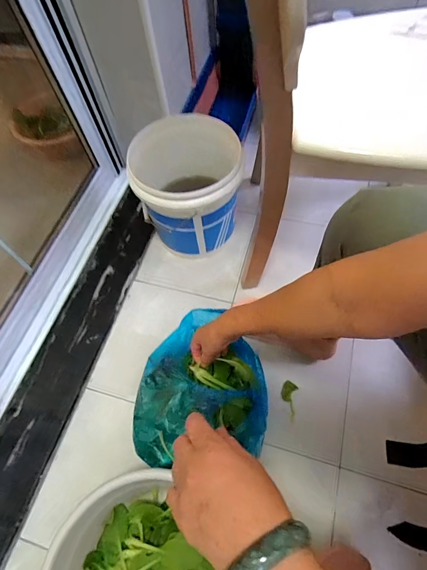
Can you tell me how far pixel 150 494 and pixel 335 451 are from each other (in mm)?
378

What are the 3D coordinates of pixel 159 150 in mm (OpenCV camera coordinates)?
(-142, -349, 853)

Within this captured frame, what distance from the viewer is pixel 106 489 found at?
1.696 ft

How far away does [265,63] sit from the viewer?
44.4 cm

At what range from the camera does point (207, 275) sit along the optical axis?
843 mm

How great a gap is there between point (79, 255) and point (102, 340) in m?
0.245

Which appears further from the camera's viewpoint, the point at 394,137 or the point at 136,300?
the point at 394,137

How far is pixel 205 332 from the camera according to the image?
55.6cm

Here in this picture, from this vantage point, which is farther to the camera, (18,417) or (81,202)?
(81,202)

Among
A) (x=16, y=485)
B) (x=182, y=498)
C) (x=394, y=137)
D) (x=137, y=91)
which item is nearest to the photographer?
(x=182, y=498)

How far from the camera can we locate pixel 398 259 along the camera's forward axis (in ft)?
0.919

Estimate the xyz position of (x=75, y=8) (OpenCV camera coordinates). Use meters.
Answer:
(-0.283, -0.561, 0.670)

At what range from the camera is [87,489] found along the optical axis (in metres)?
0.632

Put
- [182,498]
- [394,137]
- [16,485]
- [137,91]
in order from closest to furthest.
[182,498] → [16,485] → [137,91] → [394,137]

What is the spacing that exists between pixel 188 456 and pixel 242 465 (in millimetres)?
46

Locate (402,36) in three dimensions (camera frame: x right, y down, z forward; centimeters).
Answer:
(34.8, -45.6, 61.0)

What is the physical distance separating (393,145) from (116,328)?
2.966 feet

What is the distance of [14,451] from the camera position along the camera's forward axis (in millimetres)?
655

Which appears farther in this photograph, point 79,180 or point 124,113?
point 79,180

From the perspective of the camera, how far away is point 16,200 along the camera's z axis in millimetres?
982

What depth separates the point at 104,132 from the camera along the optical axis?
869 mm

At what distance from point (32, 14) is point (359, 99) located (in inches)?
28.53

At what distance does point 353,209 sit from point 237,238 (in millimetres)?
523
